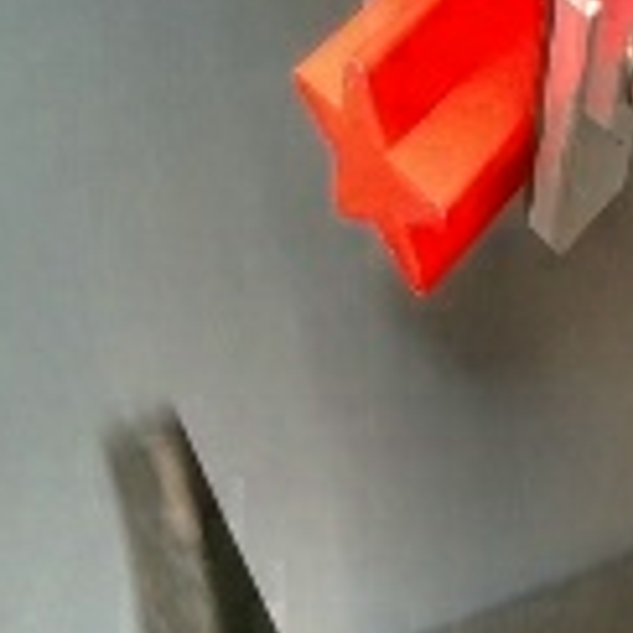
**Question:** What's the z-distance of the point at (417, 360) from the camera?
A) 104 millimeters B) 67 millimeters C) 43 millimeters D) 162 millimeters
**Answer:** D) 162 millimeters

**Question:** Depth order question: does the point at (101, 189) come after the point at (381, 85) going away from the camera?
A) Yes B) No
**Answer:** A) Yes

**Question:** Assess if the point at (443, 230) is at a larger distance from the camera than the point at (537, 464).
A) No B) Yes
**Answer:** A) No

**Question:** how far away is the point at (189, 412) from the camera in this shot
A) 447 millimeters B) 734 millimeters C) 166 millimeters D) 272 millimeters
**Answer:** C) 166 millimeters

**Question:** please estimate depth for the point at (459, 7)
A) 135 millimeters B) 294 millimeters
**Answer:** A) 135 millimeters

